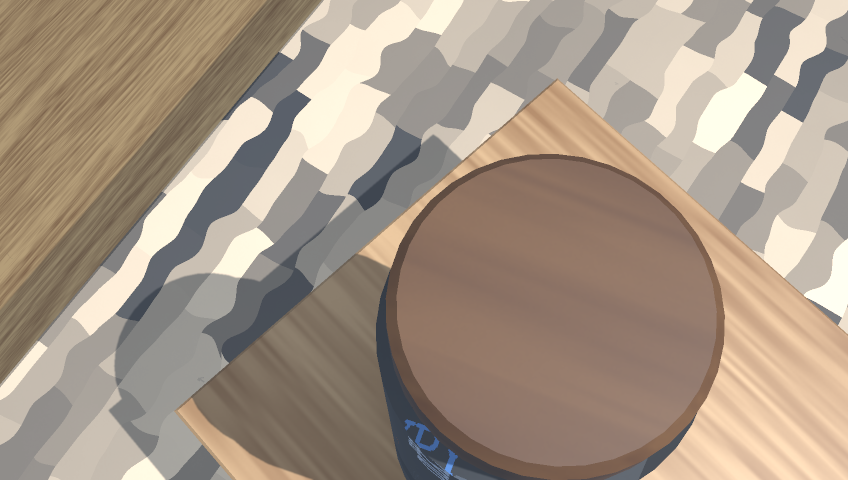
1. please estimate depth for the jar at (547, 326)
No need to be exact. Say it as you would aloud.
Sixteen centimetres.
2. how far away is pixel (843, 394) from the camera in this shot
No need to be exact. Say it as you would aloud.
Thirty centimetres.
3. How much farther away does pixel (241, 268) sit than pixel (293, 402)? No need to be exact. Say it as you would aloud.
Thirteen centimetres.
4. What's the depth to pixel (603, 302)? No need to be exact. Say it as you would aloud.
Seventeen centimetres.
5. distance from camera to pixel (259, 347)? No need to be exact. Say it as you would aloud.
Thirty centimetres.
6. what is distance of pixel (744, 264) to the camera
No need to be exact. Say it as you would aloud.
Thirty-one centimetres.
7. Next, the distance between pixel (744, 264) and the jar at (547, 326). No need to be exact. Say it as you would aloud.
Seventeen centimetres.
